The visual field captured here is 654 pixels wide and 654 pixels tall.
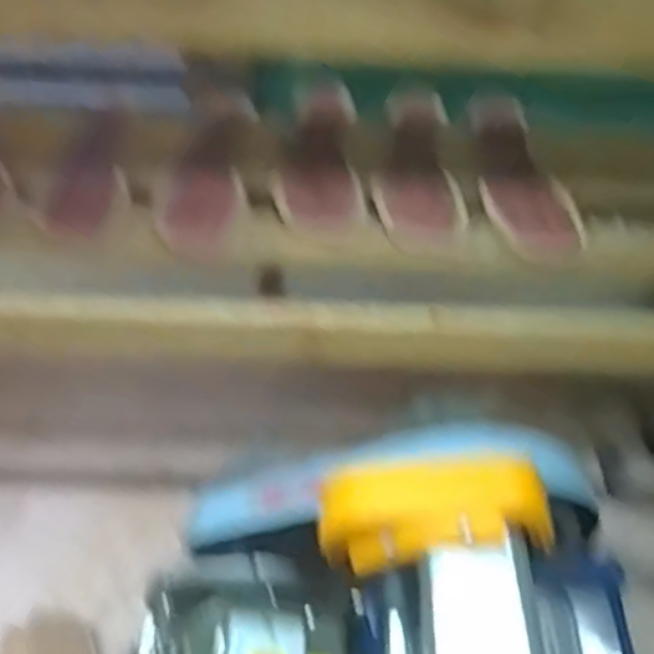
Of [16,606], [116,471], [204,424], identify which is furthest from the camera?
[204,424]

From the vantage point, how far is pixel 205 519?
0.60m

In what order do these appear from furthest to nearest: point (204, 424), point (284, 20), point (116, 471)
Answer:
1. point (204, 424)
2. point (116, 471)
3. point (284, 20)

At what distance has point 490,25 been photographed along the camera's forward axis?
32.3cm

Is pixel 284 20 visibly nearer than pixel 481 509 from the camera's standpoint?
Yes

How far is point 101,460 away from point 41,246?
1.033 ft

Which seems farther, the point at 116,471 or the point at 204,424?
the point at 204,424

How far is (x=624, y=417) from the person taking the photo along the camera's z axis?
86.5 cm

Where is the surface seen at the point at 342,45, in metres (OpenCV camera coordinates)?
(0.007, -0.132, 0.328)

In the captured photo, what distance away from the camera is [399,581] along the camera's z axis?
47.9cm

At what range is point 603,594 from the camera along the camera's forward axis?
1.670ft

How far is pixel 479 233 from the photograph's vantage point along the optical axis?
0.56 m

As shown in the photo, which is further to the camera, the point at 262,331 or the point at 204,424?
the point at 204,424

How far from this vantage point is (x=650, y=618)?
729 millimetres

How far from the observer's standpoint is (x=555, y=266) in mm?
531

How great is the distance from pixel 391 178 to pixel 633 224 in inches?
7.80

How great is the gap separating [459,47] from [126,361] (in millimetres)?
626

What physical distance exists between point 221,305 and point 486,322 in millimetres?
192

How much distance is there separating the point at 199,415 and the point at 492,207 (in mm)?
448

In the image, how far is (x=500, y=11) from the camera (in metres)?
0.32

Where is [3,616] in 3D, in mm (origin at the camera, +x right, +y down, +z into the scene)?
(-313, 280, 676)

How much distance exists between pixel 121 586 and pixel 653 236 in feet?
1.98

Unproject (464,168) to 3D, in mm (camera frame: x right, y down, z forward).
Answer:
(117, -135, 596)
